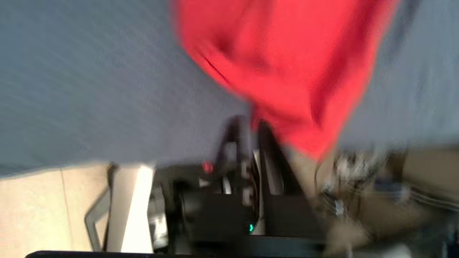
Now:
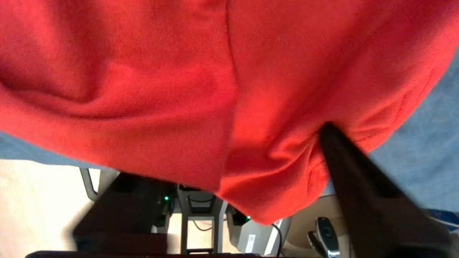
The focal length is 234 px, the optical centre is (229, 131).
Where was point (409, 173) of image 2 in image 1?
[371, 117]
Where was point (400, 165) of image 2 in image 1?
[366, 112]
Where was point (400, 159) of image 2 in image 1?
[365, 108]
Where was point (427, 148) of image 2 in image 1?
[375, 98]
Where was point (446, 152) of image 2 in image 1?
[383, 99]
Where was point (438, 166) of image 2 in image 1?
[382, 109]
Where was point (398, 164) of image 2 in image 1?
[365, 111]
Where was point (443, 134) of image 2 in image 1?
[379, 89]
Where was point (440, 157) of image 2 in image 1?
[381, 103]
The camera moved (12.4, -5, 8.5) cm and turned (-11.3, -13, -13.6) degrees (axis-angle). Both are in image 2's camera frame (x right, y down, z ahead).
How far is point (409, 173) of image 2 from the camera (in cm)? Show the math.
Match in image 1: (371, 117)
Lens distortion: small
Without the rotation = (371, 117) rotated by (11.3, 13, 13.6) degrees = (466, 111)
Parallax in y = 111 - 173 = -62 px
Pixels from centre = 111 - 131 = -20 px
Depth = (focal length * move down - pixels from centre * move ahead) / parallax = (234 * (-5) - (-20) * 8.5) / (-62) = (-1170 - (-170)) / (-62) = -1000 / (-62) = 16.1 cm
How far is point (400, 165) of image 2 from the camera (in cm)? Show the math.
Match in image 1: (366, 112)
Lens distortion: small
Without the rotation = (366, 112) rotated by (11.3, 13, 13.6) degrees = (461, 104)
Parallax in x = 461 - 400 = 61 px
Pixels from centre = 461 - 229 = 232 px
Depth = (focal length * move right - pixels from centre * move ahead) / parallax = (234 * 12.4 - 232 * 8.5) / 61 = (2901.6 - 1972) / 61 = 929.6 / 61 = 15.2 cm
